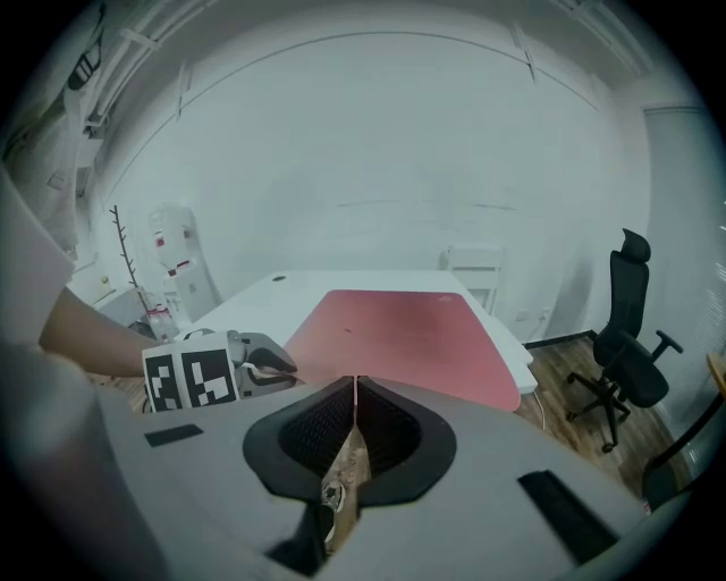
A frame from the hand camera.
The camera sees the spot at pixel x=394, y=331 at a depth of 37.0 cm.
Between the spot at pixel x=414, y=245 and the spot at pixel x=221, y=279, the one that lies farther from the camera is the spot at pixel x=221, y=279.
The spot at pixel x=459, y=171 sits 66.1 cm from the camera.
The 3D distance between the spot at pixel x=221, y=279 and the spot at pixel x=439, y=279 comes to 133.0 cm.
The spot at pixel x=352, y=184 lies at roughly 74.0 cm from the camera.
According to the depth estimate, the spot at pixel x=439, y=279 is 62.6 cm from the camera.
